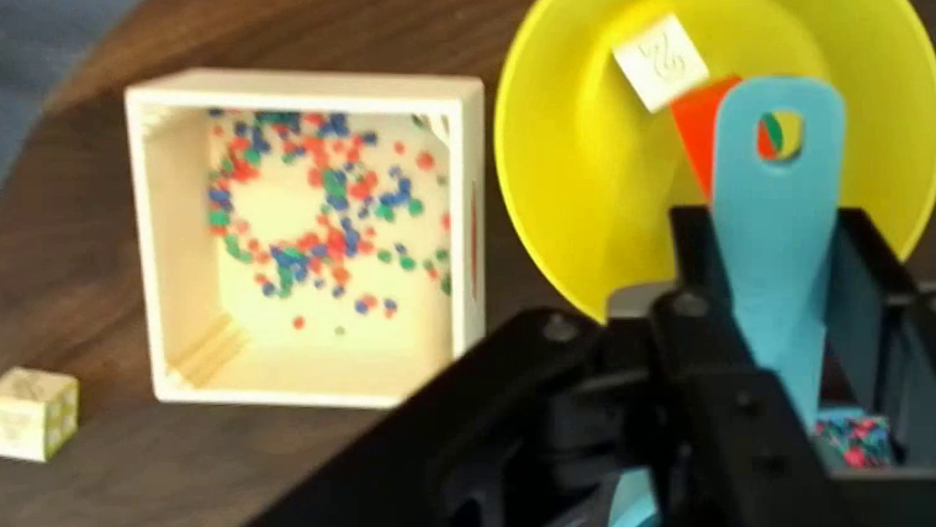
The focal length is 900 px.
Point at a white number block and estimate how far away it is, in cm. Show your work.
Position in the image: (27, 414)
Opposite edges: (21, 458), (33, 371)
Apparent span = sqrt((33 - 21)^2 + (458 - 371)^2) = 88 px
Actual span ≈ 4.1 cm
Distance from the camera = focal length * actual span / apparent span = 900 * 4.1 / 88 = 41.9 cm
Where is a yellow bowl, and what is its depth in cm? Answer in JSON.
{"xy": [788, 6], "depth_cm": 39.9}
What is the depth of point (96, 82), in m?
0.420
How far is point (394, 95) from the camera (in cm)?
36.8
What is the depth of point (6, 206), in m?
0.435
